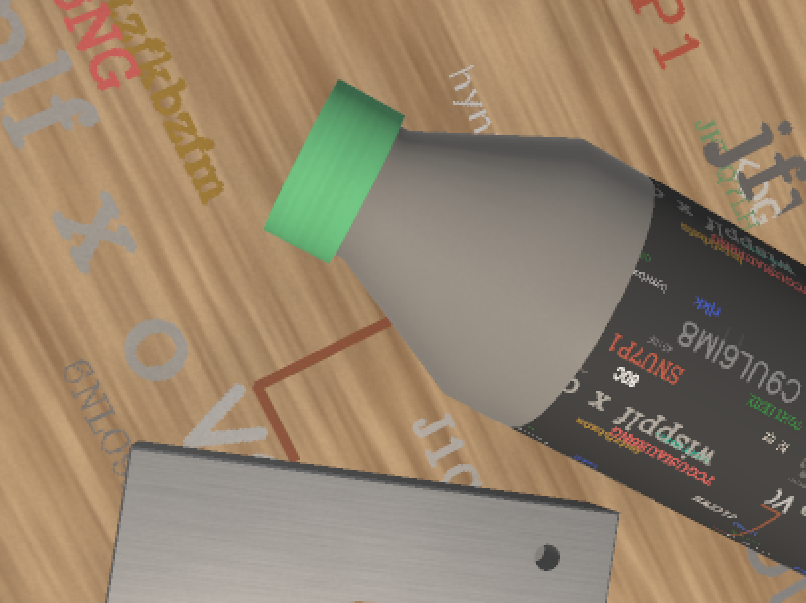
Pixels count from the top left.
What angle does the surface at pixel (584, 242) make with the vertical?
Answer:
82°
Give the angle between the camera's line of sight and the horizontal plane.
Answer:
79°
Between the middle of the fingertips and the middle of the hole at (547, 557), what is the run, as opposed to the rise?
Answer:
4 cm
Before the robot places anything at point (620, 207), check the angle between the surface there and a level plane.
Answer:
29°
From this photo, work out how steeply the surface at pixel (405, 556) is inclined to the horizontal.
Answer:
0°
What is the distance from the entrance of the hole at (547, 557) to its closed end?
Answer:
1 cm
